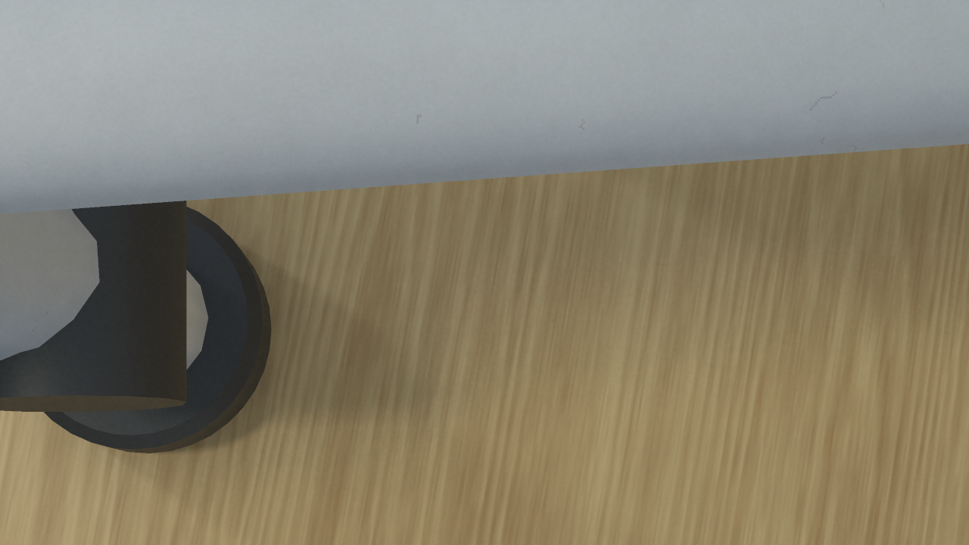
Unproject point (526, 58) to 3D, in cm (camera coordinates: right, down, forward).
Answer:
(0.7, -3.7, 36.0)

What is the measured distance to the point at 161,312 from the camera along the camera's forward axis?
1.716ft

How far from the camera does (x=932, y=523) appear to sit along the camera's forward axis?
0.66 meters

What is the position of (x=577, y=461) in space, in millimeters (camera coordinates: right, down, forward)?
(29, 59, 662)

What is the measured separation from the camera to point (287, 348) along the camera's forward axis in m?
0.67

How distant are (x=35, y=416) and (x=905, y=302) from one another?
278mm

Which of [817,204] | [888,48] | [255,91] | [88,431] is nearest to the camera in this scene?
[255,91]

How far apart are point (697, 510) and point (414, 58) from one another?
13.13 inches

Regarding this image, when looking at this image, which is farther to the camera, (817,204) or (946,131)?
(817,204)

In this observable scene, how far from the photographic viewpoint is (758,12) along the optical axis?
0.37 meters

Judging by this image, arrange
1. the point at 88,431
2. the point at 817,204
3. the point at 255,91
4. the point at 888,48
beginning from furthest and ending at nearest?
the point at 817,204
the point at 88,431
the point at 888,48
the point at 255,91

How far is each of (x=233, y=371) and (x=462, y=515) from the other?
0.288 ft

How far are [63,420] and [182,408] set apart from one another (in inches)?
1.43

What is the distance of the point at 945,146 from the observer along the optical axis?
67.6 cm

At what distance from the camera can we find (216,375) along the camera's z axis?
0.63m

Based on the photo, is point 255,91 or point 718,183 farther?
point 718,183

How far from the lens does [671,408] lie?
0.67 meters

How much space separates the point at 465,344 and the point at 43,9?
0.34m

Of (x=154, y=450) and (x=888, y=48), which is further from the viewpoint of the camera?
(x=154, y=450)

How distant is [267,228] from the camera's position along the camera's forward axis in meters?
0.67

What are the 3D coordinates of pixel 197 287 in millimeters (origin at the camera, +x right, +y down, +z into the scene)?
(-85, 4, 624)

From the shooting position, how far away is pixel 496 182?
674 millimetres
